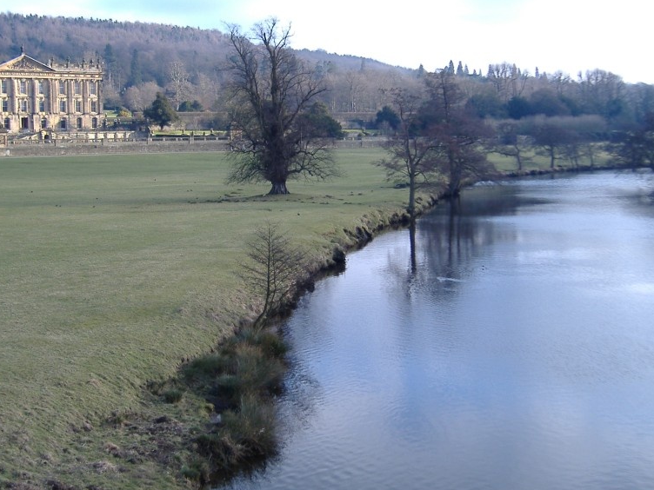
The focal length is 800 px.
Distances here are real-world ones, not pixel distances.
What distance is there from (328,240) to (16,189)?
1040 inches

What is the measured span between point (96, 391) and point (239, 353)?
3.38m

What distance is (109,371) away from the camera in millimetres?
13259

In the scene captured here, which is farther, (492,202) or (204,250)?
(492,202)

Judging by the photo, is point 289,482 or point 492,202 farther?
point 492,202

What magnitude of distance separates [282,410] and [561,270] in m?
15.9

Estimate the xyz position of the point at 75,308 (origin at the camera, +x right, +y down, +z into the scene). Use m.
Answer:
(-5.18, 1.31, 16.43)

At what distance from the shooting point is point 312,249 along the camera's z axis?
27495 mm

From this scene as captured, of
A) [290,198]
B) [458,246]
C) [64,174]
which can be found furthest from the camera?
[64,174]

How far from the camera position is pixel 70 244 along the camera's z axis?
80.8 ft

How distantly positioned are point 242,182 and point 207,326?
35368 millimetres

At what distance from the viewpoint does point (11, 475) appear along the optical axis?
9.45m

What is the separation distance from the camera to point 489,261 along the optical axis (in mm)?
29071

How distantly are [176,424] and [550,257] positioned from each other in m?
20.4

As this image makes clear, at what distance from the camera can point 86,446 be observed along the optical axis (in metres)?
10.8

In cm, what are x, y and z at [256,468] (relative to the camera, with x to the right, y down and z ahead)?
(-101, 318, 1149)

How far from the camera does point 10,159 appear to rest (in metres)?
75.6

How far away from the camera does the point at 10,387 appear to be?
1181 centimetres

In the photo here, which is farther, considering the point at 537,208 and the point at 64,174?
the point at 64,174

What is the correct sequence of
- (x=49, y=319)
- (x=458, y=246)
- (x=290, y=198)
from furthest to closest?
1. (x=290, y=198)
2. (x=458, y=246)
3. (x=49, y=319)

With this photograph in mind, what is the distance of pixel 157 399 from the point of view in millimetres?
13101

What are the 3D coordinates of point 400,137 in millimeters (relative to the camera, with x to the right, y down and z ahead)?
(4095, -5997, 44896)

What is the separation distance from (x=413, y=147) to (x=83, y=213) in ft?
62.0
